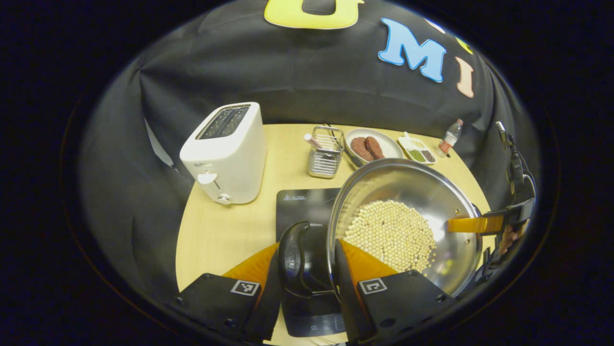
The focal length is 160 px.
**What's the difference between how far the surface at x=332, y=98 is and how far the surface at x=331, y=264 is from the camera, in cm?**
38.2 cm.

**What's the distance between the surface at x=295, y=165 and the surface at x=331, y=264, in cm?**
36.8 cm.

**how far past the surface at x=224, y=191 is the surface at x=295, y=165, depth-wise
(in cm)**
15.9 cm.

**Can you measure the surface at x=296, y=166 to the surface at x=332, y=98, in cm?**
30.8 cm.

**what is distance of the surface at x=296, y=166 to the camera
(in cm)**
44.5 cm.

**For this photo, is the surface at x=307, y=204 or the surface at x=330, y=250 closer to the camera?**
The surface at x=330, y=250.

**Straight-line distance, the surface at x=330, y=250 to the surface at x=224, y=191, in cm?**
26.2 cm.

